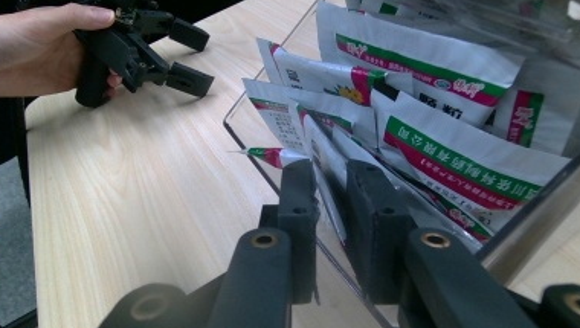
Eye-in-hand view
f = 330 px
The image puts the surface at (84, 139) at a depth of 32.6 centimeters.
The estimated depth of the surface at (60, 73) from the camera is 32.5 centimeters.
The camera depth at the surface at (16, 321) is 37.6 centimeters.
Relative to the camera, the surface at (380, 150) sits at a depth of 11.2 centimeters.
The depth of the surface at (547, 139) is 10.2 centimeters.
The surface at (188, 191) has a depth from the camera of 25.2 centimeters.
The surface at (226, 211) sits 23.2 centimeters from the camera.
